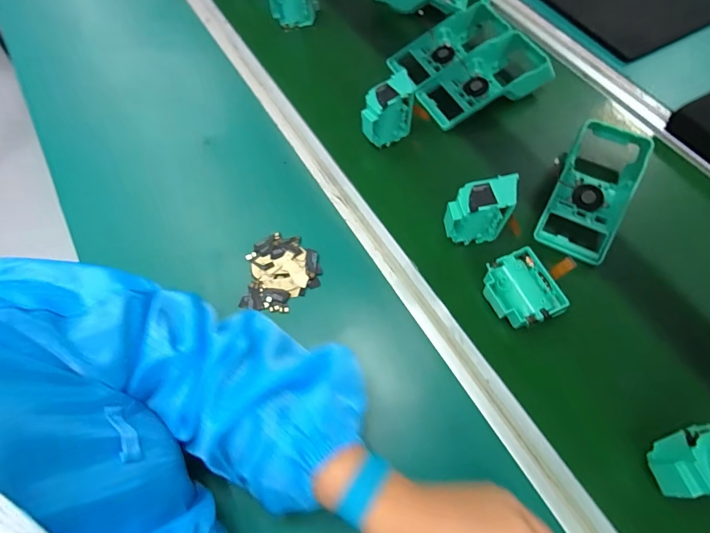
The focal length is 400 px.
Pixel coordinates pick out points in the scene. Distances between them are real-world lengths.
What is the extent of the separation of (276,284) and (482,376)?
241 mm

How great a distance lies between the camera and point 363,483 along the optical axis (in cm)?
28.0

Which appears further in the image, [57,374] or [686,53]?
[686,53]

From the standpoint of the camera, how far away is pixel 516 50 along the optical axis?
0.592 meters

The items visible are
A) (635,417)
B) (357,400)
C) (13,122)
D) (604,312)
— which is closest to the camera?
(357,400)

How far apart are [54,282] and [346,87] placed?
57.4 centimetres

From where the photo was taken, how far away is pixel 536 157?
528 mm

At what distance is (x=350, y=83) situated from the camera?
2.311 ft

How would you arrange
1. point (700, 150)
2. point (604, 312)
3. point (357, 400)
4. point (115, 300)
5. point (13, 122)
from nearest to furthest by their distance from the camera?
1. point (115, 300)
2. point (357, 400)
3. point (604, 312)
4. point (700, 150)
5. point (13, 122)

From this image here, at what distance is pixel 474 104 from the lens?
0.549 meters

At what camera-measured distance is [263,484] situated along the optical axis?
0.294m

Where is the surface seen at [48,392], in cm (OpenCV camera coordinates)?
(-16.9, 7.0, 22.2)

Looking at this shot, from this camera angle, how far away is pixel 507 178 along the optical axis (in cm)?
43.4

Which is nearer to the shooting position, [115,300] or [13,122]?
[115,300]

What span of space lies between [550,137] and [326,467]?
1.625ft

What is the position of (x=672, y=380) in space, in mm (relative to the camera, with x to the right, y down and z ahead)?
(307, 110, 390)

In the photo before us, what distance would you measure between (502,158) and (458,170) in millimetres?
59

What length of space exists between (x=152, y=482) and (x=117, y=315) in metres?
0.110

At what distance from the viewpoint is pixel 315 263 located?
1.526ft

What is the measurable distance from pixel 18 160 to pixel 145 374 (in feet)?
6.616

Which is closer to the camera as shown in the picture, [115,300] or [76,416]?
[76,416]

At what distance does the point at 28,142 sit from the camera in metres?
1.730

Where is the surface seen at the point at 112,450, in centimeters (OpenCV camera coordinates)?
(-14.6, 11.1, 24.3)
